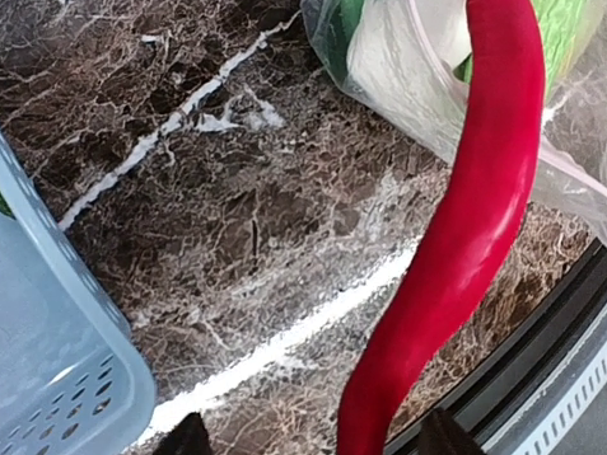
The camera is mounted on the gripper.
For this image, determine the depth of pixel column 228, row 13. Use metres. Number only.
0.207
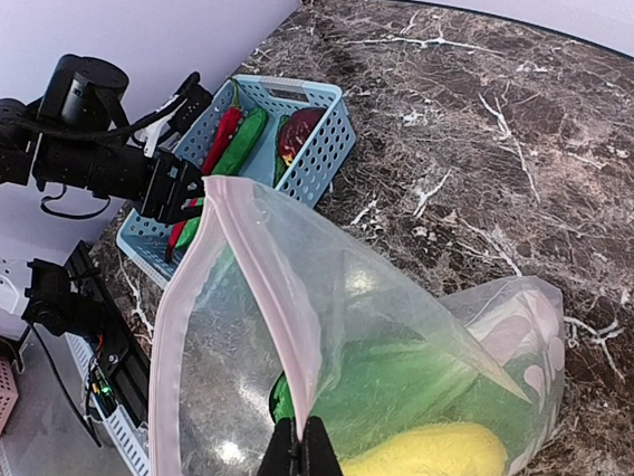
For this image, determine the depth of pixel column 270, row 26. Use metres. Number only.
0.741
